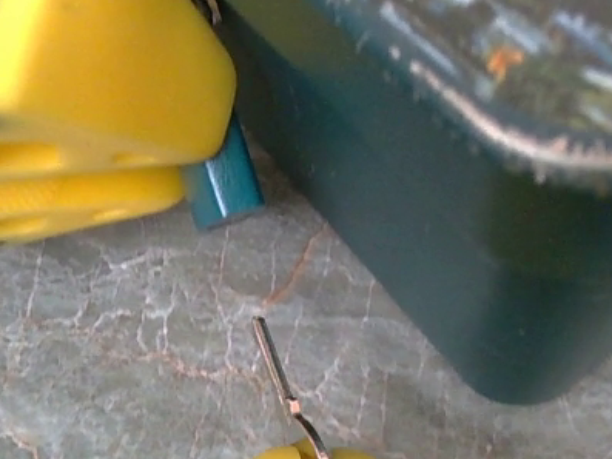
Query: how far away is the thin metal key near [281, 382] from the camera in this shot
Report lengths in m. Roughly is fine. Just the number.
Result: 0.11
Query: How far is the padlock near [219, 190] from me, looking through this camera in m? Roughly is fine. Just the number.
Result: 0.09
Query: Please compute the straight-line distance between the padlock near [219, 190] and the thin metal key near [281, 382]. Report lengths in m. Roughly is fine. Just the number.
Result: 0.04
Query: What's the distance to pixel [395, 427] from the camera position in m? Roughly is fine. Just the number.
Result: 0.11
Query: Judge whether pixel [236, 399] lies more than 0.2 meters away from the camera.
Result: Nope
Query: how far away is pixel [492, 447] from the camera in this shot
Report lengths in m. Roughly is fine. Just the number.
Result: 0.10
